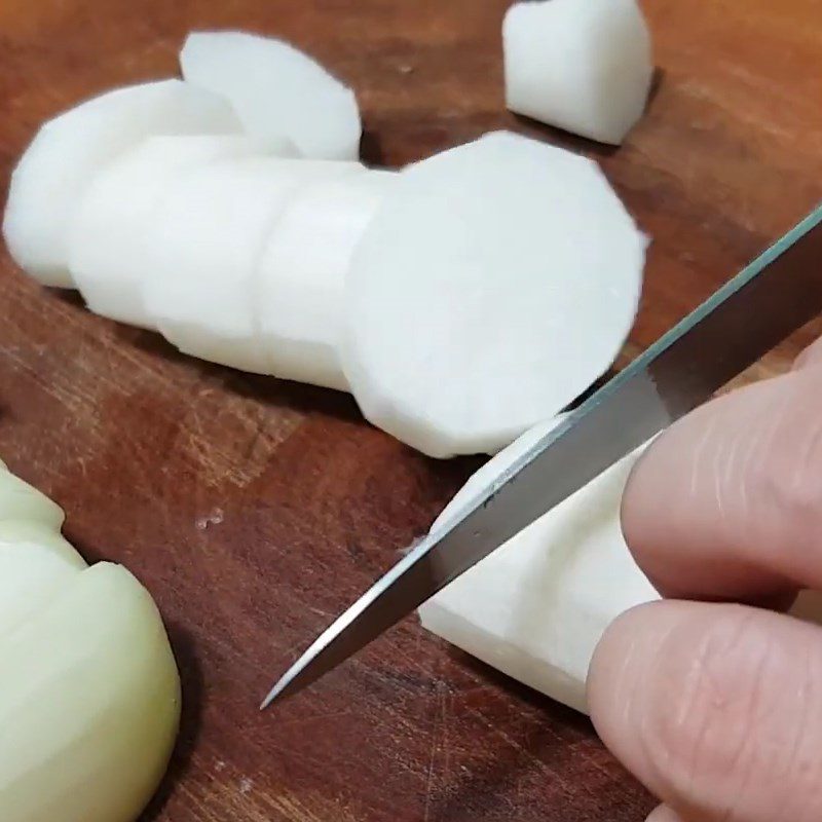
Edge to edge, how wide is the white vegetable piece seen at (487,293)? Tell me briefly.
Roughly 4.6 cm.
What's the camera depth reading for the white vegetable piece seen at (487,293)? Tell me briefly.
24.6 cm from the camera.
